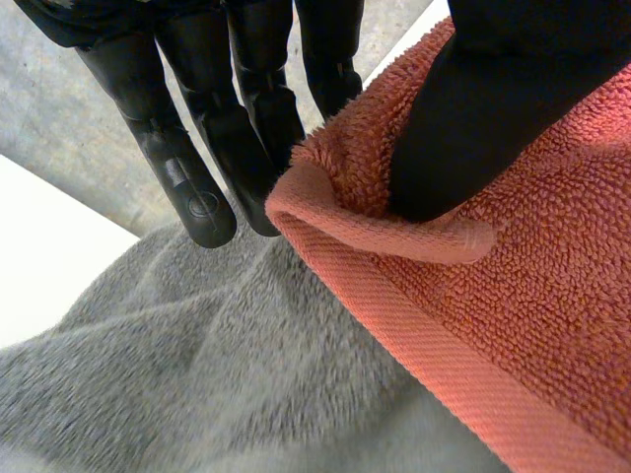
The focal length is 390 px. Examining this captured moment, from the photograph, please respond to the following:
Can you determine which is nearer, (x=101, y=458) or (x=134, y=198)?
(x=101, y=458)

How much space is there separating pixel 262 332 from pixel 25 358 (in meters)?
0.10

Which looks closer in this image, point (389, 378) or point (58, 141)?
point (389, 378)

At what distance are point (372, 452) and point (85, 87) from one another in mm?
568

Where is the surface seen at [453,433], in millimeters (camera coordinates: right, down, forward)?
(38, 54, 107)

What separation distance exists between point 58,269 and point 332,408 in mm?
498

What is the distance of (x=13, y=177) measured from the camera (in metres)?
0.50

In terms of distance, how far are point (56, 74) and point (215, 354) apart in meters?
0.50

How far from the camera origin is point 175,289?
10.30 inches

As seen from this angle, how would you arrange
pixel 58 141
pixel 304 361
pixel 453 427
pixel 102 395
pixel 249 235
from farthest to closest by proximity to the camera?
pixel 58 141 → pixel 249 235 → pixel 102 395 → pixel 304 361 → pixel 453 427

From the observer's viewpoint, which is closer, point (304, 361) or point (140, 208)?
point (304, 361)

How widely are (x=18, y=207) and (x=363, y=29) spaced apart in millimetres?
503

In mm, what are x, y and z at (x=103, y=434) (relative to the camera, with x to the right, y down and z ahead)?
(-80, 73, 144)

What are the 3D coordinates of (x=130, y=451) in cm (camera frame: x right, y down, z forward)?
(-6.7, 7.7, 13.9)

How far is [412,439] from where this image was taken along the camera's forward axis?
0.11 m

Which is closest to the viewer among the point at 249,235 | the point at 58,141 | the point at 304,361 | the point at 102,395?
the point at 304,361

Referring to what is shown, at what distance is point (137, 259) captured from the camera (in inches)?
12.06

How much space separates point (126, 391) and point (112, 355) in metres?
0.02

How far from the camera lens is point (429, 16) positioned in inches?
19.80

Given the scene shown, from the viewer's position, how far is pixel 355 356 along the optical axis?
124 millimetres

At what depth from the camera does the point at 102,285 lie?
288 mm

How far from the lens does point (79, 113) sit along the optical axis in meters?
0.51

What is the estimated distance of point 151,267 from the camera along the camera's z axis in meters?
0.28
